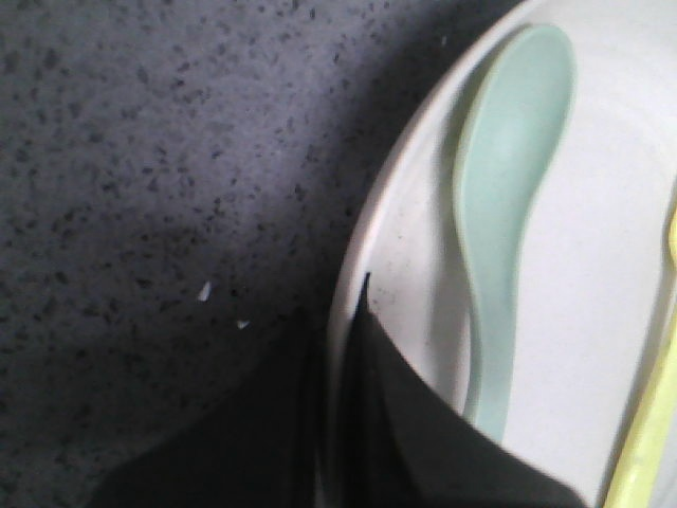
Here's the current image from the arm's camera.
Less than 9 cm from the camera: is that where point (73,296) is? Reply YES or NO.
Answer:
NO
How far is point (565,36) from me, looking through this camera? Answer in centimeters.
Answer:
14.9 cm
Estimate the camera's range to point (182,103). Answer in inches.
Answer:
4.7 in
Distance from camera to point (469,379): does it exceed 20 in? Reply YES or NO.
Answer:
NO
